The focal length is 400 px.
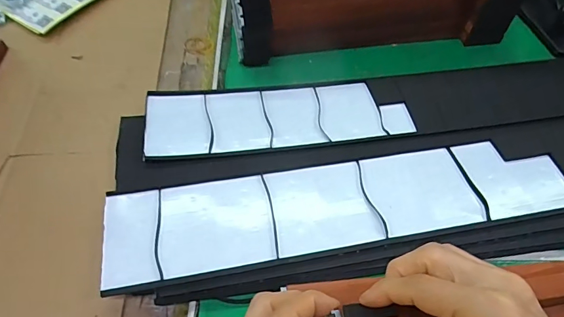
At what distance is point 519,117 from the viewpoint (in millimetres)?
446

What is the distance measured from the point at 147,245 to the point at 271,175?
0.130 metres

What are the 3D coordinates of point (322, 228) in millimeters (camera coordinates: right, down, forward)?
(37, 64, 365)

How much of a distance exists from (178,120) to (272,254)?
7.31 inches

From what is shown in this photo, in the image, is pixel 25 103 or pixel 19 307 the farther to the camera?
pixel 25 103

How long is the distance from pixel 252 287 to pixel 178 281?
0.204ft

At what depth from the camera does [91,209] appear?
378mm

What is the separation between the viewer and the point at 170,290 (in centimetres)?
33.8

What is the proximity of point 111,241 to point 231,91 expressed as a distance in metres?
0.217

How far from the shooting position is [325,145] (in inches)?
16.86

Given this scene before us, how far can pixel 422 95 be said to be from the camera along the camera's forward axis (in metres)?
0.467

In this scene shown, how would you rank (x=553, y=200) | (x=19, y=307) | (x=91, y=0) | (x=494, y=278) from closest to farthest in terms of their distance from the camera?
(x=494, y=278), (x=19, y=307), (x=553, y=200), (x=91, y=0)

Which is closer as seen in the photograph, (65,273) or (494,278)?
(494,278)

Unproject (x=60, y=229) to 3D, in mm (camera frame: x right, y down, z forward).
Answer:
(-205, 66, 373)

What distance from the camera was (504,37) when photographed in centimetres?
54.4

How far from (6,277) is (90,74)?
0.248m

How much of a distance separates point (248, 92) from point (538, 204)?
32.4 centimetres

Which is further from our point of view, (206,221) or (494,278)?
(206,221)

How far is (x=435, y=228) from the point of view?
36.8cm

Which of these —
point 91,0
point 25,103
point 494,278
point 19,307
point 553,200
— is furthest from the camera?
point 91,0

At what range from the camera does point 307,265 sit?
1.150 feet

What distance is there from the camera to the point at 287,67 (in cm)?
51.8

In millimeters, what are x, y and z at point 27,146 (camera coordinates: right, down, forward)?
(-277, -13, 438)
